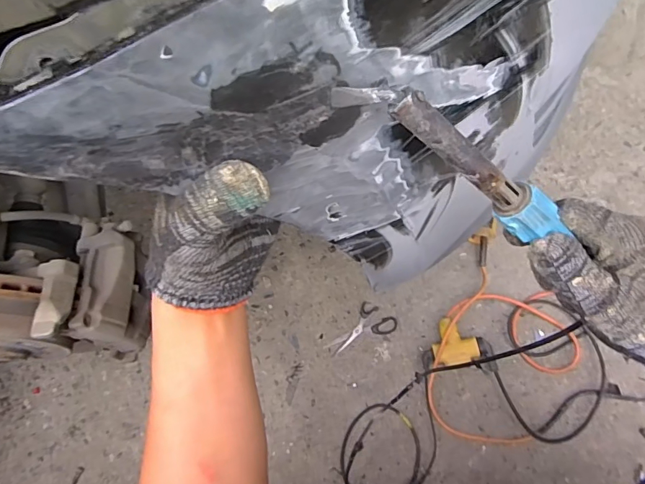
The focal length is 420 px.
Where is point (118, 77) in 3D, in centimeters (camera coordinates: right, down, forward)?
(-7.2, -5.8, 15.0)

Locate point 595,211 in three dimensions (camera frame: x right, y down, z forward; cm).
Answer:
(16.7, -1.9, 25.9)

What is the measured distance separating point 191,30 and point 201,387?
0.21 meters

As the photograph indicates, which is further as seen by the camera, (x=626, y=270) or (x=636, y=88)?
(x=636, y=88)

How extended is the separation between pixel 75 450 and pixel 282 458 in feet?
1.19

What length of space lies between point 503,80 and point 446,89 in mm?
53

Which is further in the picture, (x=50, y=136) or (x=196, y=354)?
(x=196, y=354)

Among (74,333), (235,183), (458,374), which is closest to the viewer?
(235,183)

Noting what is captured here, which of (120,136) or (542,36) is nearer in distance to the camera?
(120,136)

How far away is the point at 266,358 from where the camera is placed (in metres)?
0.81

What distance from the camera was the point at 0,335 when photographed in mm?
446

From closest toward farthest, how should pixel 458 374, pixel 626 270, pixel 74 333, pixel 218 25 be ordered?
pixel 218 25
pixel 626 270
pixel 74 333
pixel 458 374

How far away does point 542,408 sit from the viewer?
2.430 ft

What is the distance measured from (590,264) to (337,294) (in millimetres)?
634

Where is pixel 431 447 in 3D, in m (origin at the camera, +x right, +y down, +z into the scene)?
(0.188, 0.355, 0.730)

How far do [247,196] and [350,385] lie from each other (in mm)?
668

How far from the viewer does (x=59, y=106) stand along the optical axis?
15.1 centimetres

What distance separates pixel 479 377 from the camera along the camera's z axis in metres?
0.77

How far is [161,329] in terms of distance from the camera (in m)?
0.27

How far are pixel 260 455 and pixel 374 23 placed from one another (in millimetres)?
281

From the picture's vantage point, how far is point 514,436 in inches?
28.56

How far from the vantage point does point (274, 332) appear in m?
0.83

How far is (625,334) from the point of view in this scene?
0.813ft
